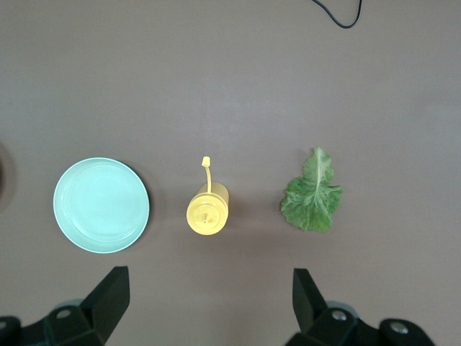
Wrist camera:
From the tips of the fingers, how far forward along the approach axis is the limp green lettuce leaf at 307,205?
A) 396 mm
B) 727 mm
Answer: A)
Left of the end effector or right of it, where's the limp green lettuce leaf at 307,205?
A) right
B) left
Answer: A)
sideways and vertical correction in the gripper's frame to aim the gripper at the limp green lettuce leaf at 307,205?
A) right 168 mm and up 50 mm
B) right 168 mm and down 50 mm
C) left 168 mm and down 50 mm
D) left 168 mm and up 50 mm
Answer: B)
